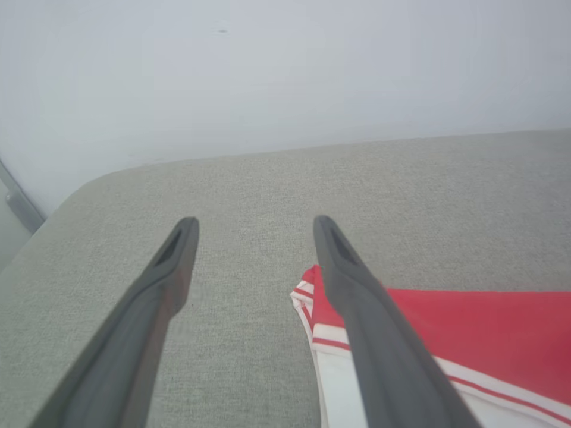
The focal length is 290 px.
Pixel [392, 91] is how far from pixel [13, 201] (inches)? I'd say 38.0 inches.
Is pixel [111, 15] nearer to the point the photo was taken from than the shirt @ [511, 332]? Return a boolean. False
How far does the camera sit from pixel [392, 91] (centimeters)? The camera is 60.7 centimeters from pixel [392, 91].
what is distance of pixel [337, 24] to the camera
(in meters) 0.521 meters, roughly.
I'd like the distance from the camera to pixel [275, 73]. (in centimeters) I'd estimate 57.2 centimeters.
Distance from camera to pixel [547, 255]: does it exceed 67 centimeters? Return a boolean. False
